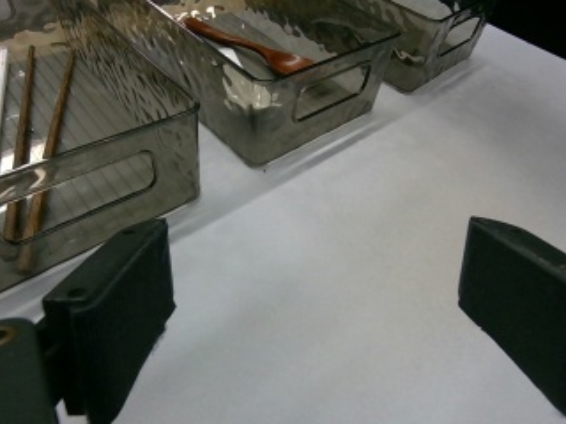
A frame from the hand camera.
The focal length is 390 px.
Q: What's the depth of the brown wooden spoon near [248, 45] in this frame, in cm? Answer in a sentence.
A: Along the camera's viewing axis, the brown wooden spoon near [248, 45] is 39.8cm out.
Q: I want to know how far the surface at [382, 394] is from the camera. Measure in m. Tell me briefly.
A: The depth of the surface at [382, 394] is 0.202m.
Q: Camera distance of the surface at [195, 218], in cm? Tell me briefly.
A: Measured from the camera, the surface at [195, 218] is 26.3cm away.
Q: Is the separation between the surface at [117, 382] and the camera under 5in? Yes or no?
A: yes
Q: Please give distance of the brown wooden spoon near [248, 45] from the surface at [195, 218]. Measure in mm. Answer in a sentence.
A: In the real scene, the brown wooden spoon near [248, 45] and the surface at [195, 218] are separated by 225mm, point to point.
